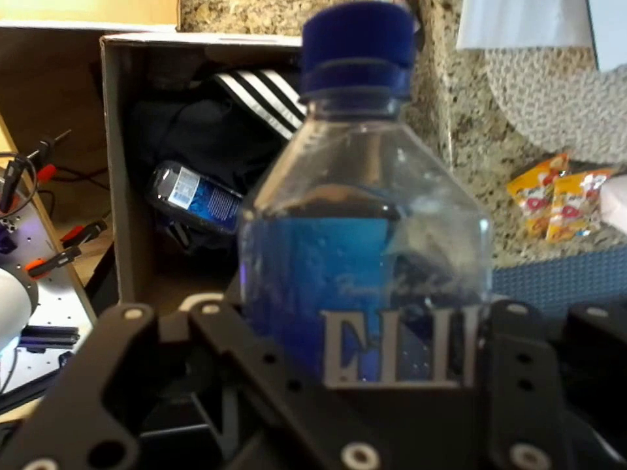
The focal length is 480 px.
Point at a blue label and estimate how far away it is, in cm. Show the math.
Location: (200, 196)
Edge pixels: (209, 221), (225, 189)
Size in pixels = √((225 − 209)² + (221 − 189)²) = 36 px
Actual size ≈ 4.9 cm
Distance from the camera = focal length × actual size ÷ size in pixels = 480 × 4.9 ÷ 36 = 65.3 cm
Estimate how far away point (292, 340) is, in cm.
12.0
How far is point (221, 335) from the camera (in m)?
0.104
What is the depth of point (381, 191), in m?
0.116
